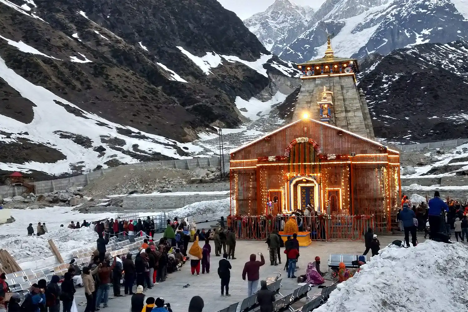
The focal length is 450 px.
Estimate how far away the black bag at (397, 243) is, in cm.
1086.7
